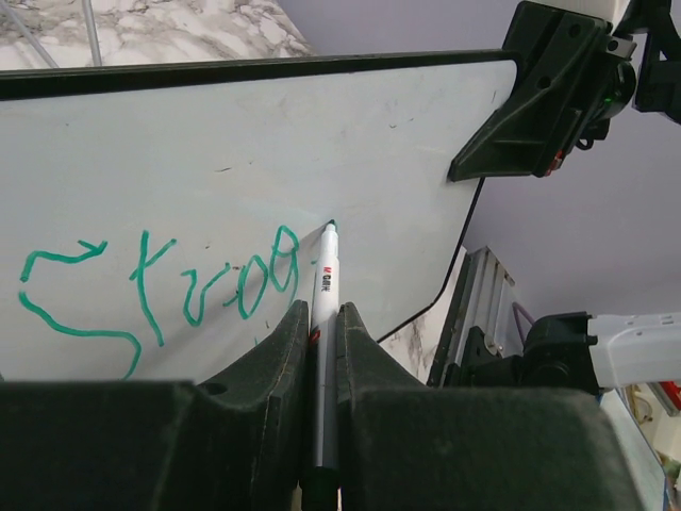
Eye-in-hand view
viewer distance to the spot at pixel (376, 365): 9.2 cm
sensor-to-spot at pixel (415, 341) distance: 47.3 cm
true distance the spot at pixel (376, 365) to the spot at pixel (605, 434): 6.2 cm
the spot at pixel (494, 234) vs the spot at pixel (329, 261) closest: The spot at pixel (329, 261)
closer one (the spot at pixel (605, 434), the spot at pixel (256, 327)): The spot at pixel (605, 434)
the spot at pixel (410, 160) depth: 23.0 cm
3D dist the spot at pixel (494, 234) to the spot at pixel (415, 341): 33.7 cm
